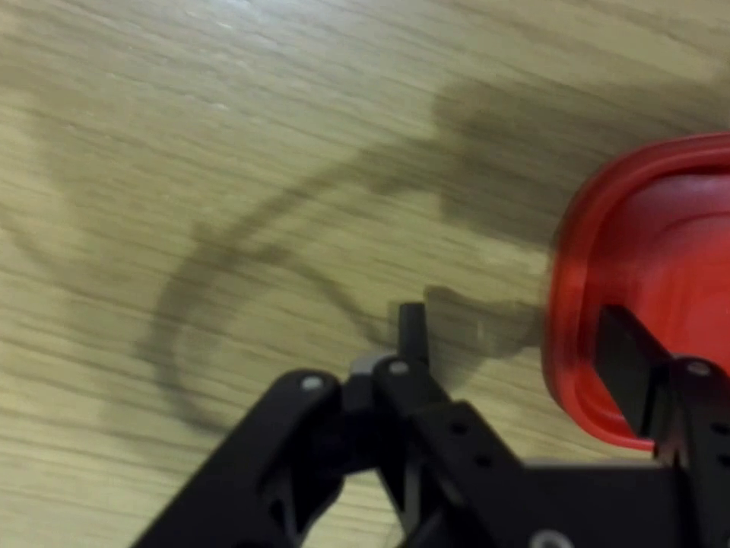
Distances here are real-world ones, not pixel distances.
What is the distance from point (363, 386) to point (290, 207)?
7.6cm

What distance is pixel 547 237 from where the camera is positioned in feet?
0.581

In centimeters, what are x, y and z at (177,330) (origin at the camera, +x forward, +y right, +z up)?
(20.5, -6.7, -2.0)

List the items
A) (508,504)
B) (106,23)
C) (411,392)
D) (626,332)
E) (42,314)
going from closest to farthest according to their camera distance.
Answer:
(508,504) → (411,392) → (626,332) → (106,23) → (42,314)

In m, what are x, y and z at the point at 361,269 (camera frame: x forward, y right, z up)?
(0.188, -0.001, 0.001)

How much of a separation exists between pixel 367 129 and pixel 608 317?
0.293 ft

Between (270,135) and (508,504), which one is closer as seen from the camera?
(508,504)

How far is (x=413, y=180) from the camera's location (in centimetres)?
17.4

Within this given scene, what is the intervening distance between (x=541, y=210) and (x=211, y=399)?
139 millimetres

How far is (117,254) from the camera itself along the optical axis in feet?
0.641

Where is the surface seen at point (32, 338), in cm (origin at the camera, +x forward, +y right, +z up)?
(21.2, -12.0, -2.3)

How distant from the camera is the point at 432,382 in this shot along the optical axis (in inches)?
4.66

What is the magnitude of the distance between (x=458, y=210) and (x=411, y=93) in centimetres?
3.9

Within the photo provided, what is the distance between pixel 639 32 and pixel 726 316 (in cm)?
9.7

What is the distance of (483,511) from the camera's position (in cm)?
7.4

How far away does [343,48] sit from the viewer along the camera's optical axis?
0.527 ft

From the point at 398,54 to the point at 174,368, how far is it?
137 mm

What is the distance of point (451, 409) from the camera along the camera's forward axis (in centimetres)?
10.0

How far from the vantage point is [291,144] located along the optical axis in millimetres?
174

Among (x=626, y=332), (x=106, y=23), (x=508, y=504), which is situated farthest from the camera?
(x=106, y=23)

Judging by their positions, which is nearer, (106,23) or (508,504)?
(508,504)

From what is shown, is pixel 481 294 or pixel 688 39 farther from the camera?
pixel 481 294

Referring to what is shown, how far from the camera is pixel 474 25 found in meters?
0.154
